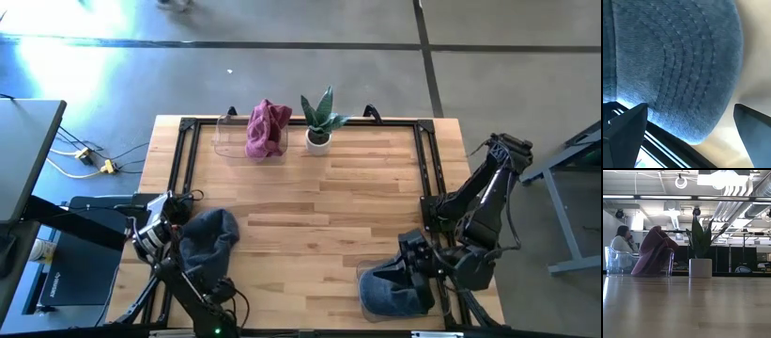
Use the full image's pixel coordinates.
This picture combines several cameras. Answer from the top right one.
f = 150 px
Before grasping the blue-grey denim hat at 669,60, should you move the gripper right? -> Nope.
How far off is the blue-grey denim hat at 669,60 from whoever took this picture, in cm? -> Somewhere near 9.9 cm.
